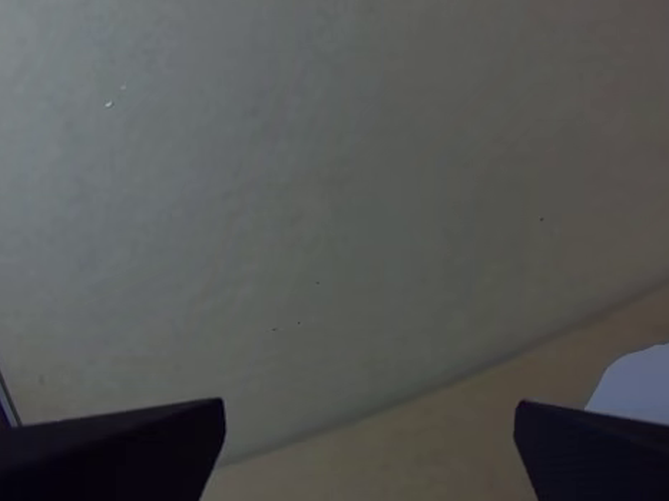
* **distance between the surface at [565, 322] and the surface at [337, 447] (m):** 0.35
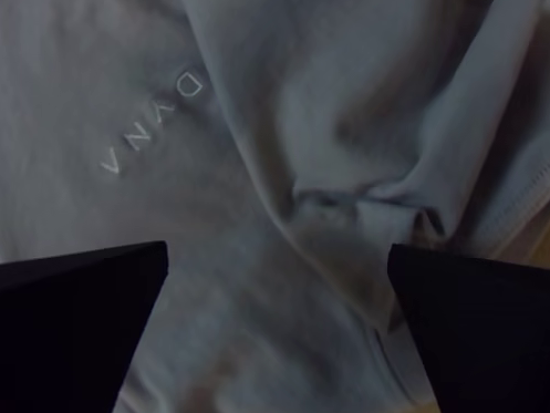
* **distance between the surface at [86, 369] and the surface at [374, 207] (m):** 0.11
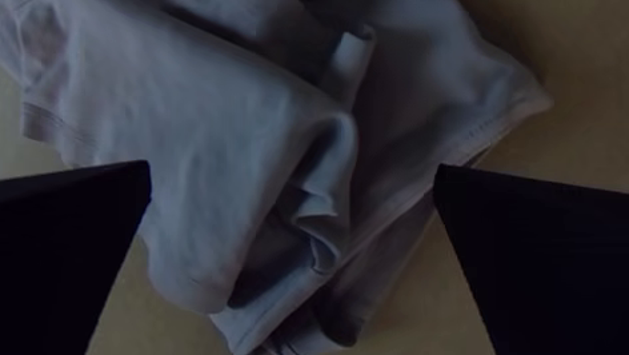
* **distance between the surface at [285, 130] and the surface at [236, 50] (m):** 0.04
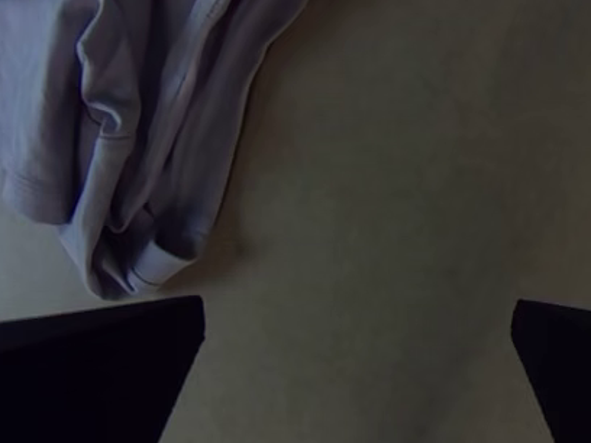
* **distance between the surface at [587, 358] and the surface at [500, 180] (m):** 0.14
